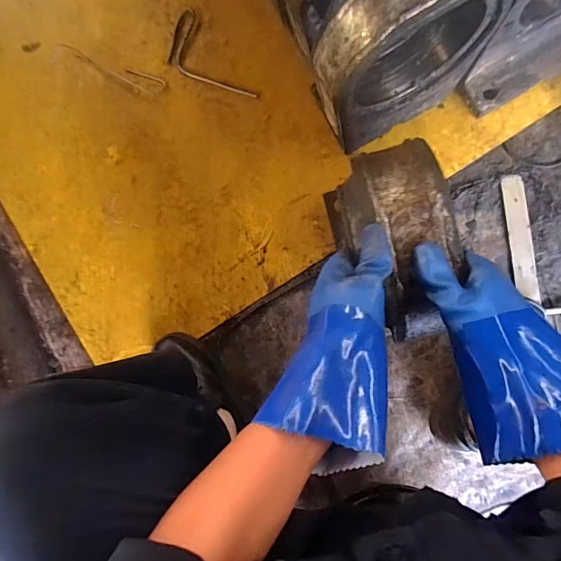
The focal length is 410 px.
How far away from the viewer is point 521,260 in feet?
2.19

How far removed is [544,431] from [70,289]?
2.469 ft

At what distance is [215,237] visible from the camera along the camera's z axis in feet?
2.42

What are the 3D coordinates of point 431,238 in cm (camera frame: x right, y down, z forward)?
(14.5, -4.0, 38.9)

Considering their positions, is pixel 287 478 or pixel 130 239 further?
pixel 130 239

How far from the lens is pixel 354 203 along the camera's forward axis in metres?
0.43

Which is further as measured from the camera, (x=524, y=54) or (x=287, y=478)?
(x=524, y=54)

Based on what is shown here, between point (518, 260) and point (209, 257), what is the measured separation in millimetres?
527

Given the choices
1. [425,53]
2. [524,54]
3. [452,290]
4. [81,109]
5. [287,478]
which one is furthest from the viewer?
[81,109]

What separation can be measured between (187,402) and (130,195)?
0.49m

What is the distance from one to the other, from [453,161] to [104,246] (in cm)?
64.2

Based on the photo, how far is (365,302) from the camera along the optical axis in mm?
358

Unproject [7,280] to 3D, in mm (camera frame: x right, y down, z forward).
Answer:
(-529, 1, 786)

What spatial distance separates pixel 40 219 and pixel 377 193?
2.161ft

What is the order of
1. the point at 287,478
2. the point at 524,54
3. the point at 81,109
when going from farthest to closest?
the point at 81,109
the point at 524,54
the point at 287,478

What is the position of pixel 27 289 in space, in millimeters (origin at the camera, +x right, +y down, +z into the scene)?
(-482, 18, 774)

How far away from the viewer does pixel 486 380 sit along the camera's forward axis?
0.35m

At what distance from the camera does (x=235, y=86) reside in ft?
2.45

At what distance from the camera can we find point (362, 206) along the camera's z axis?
1.366 ft

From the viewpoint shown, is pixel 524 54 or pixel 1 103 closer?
pixel 524 54

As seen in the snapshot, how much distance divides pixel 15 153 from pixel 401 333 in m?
0.78

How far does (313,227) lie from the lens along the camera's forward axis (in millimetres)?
721

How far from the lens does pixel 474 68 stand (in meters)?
0.63
